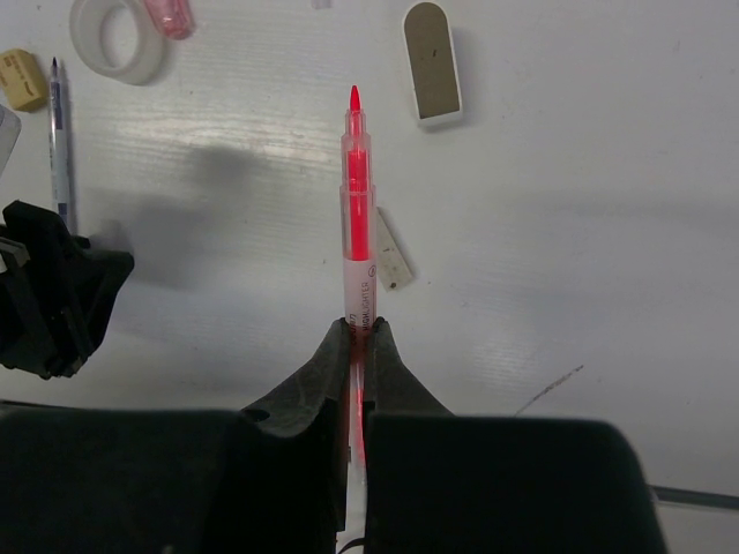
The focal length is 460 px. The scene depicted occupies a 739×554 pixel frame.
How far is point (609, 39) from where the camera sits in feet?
0.90

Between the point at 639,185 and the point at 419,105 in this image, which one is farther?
the point at 639,185

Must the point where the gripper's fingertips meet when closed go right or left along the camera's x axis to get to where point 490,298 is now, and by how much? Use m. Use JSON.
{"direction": "right", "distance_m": 0.081}

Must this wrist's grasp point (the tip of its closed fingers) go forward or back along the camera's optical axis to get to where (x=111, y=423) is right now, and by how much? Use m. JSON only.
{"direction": "back", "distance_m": 0.116}

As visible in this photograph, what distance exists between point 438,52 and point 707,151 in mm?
185

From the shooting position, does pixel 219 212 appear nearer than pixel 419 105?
No

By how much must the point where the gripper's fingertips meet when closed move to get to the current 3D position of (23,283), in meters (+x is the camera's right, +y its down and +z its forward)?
(-0.153, -0.015, 0.051)

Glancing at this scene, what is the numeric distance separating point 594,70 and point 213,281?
11.22 inches

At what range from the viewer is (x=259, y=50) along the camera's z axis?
11.28 inches

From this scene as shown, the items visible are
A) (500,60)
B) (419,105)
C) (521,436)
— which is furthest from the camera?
(500,60)

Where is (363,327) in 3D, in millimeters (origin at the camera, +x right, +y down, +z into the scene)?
(-5, 16, 135)

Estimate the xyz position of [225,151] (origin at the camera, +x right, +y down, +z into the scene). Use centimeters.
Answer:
(-10.2, -8.1, 30.0)

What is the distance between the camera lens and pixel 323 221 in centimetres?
30.5

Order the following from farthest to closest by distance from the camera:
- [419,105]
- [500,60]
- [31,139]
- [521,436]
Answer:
[31,139]
[500,60]
[419,105]
[521,436]

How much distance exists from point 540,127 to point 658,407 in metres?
0.21

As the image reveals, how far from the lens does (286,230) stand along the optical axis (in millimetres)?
308

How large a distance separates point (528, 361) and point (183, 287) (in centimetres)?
24.9

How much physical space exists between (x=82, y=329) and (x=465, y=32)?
0.923 ft

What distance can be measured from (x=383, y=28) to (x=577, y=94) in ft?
0.42

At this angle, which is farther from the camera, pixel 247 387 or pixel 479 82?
pixel 247 387

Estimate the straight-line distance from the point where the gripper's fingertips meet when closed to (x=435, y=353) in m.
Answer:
0.18

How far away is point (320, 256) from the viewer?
1.017ft

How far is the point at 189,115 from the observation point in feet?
0.97

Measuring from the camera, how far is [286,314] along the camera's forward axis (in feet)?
1.05

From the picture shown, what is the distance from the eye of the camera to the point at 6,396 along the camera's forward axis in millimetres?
344

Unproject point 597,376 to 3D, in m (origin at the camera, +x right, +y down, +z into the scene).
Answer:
(0.153, 0.072, 0.316)

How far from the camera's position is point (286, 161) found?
29.9 cm
